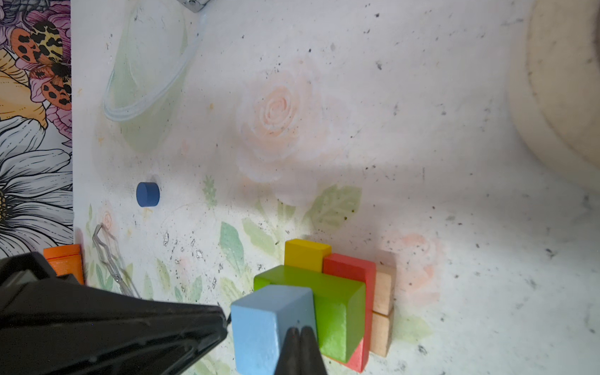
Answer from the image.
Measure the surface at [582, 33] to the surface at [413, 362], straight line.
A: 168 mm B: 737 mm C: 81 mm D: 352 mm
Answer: A
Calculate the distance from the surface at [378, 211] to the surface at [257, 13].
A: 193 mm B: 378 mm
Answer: A
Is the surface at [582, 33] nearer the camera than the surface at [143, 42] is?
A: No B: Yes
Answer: B
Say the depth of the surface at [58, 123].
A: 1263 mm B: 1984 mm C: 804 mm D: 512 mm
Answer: D
